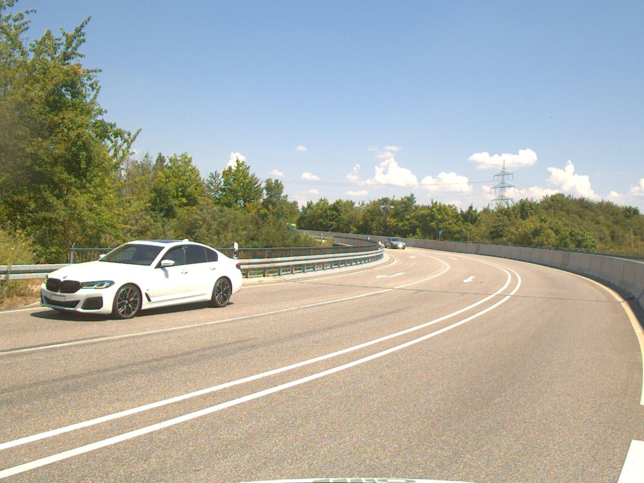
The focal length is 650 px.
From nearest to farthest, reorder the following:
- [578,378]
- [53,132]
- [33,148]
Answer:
1. [578,378]
2. [33,148]
3. [53,132]

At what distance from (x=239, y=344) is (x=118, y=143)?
64.2 ft

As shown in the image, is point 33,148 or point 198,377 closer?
point 198,377

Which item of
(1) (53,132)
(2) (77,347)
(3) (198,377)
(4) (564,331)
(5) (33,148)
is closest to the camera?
(3) (198,377)

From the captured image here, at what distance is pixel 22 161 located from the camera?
22211 millimetres

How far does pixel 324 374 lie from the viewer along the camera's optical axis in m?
7.87

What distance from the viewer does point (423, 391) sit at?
23.2 ft

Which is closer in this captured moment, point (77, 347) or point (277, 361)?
point (277, 361)

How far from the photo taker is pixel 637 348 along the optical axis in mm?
10765

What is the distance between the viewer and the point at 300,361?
872cm

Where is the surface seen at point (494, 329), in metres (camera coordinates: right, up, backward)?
(3.42, -1.66, -12.87)

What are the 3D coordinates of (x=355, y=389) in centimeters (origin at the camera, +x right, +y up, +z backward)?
(37, -155, -714)

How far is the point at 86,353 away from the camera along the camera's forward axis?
8973 millimetres

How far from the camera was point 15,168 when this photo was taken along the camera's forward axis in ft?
69.8

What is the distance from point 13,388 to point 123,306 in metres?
6.16

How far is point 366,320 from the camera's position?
13635 millimetres

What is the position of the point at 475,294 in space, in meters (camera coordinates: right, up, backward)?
(5.04, -1.66, -21.34)

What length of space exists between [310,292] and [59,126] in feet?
34.3

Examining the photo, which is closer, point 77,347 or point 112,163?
point 77,347

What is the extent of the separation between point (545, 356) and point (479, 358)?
1149 millimetres

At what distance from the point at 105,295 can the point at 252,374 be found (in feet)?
19.9

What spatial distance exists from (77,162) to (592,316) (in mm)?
18128

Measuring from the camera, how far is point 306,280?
25446 millimetres
